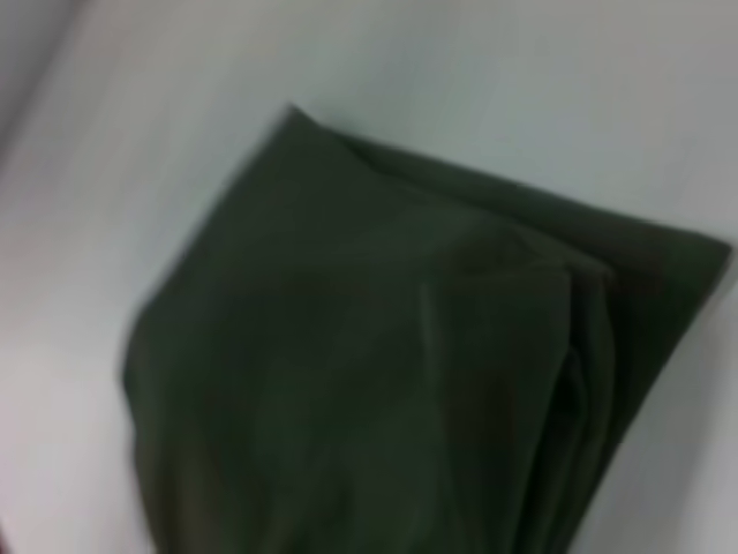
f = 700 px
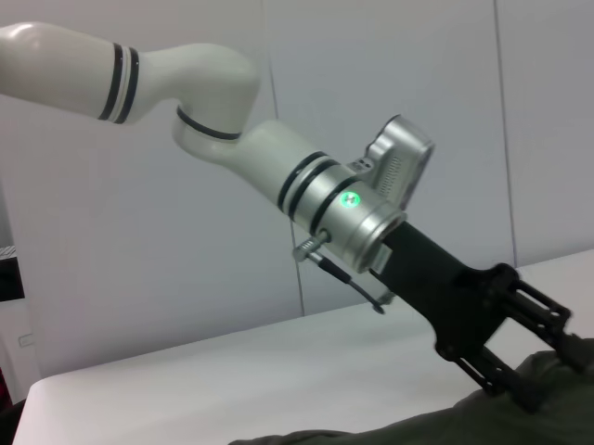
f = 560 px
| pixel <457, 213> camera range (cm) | 100.0 |
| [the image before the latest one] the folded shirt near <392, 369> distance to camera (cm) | 29.4 |
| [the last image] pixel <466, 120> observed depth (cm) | 98.4 |
